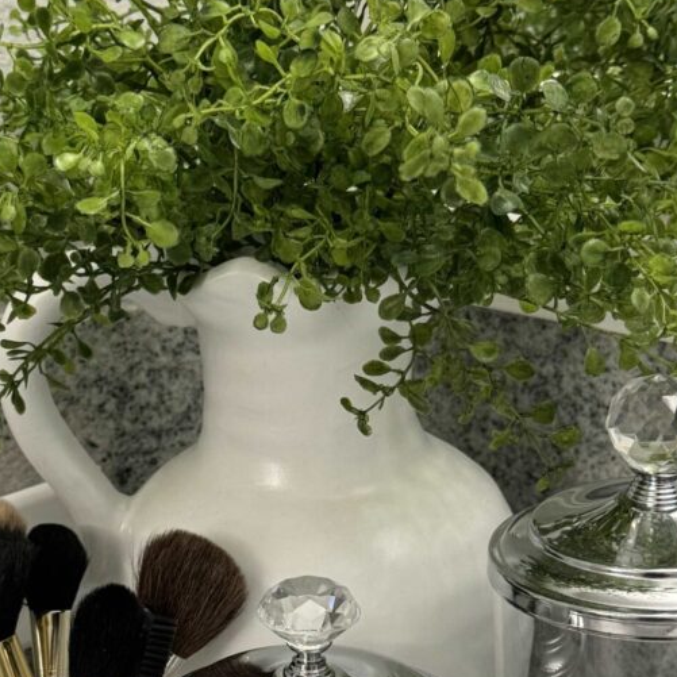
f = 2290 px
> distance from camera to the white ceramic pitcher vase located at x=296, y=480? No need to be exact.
87 centimeters
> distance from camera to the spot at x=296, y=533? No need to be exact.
86 centimeters
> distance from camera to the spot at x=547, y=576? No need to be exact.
79 centimeters
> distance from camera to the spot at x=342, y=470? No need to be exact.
88 centimeters
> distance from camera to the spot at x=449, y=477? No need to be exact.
90 centimeters
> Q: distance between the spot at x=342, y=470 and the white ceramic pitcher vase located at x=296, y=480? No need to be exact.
2 centimeters
